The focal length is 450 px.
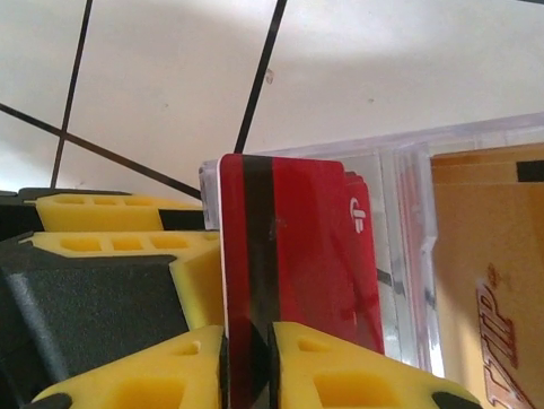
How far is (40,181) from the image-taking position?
231mm

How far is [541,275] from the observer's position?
0.289ft

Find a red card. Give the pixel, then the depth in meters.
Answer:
(281, 235), 0.097 meters

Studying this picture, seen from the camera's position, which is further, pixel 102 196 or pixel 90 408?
pixel 102 196

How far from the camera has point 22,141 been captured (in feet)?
0.77

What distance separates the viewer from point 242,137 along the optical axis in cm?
18.0

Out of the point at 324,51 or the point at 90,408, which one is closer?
the point at 90,408

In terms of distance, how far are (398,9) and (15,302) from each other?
0.473ft

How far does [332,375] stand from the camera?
2.84 inches

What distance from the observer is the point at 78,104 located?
8.43 inches

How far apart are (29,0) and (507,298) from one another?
0.25m

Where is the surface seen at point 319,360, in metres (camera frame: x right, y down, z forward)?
(0.008, 0.025, 0.075)

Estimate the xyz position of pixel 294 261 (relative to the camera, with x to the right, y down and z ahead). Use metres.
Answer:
(0.005, 0.012, 0.100)

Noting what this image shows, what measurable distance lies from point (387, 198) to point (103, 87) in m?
0.14

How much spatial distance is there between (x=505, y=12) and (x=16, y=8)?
0.23m

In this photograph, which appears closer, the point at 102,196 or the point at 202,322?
the point at 202,322

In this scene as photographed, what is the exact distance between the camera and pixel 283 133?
6.79 inches

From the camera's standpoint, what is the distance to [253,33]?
173 millimetres
